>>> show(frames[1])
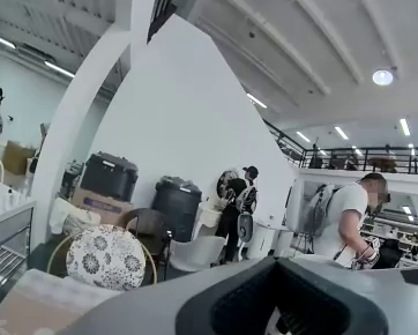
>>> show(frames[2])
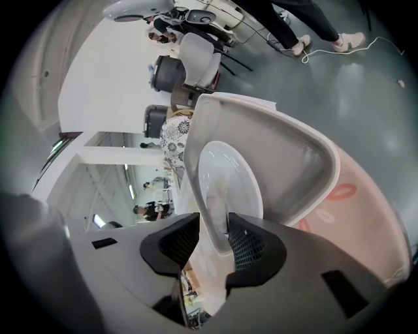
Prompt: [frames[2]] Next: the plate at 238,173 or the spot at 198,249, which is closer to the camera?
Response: plate at 238,173

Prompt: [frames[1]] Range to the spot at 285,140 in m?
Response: 5.92

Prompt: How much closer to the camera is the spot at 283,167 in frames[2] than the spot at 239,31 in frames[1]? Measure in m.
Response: 4.90

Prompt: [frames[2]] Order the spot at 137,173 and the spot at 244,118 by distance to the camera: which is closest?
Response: spot at 244,118

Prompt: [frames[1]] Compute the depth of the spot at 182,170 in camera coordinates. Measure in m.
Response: 2.83

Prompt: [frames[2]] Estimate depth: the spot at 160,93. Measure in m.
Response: 1.60

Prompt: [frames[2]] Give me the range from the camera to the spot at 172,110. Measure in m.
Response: 1.28

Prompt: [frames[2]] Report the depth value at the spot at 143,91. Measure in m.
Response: 1.43

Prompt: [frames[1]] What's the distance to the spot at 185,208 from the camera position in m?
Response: 2.16

